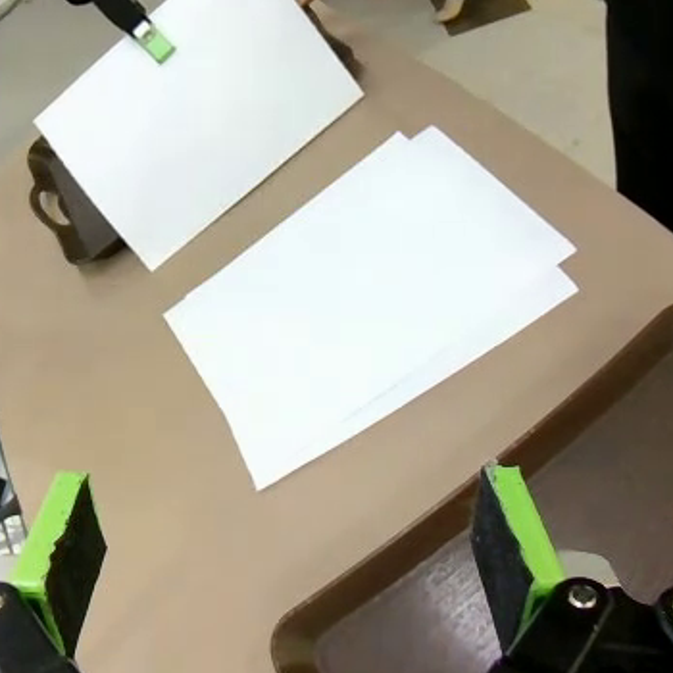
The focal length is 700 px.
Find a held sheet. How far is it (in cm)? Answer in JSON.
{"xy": [204, 110], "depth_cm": 69.8}
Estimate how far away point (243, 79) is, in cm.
69.8
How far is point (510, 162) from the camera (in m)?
0.606
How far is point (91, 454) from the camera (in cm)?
61.5
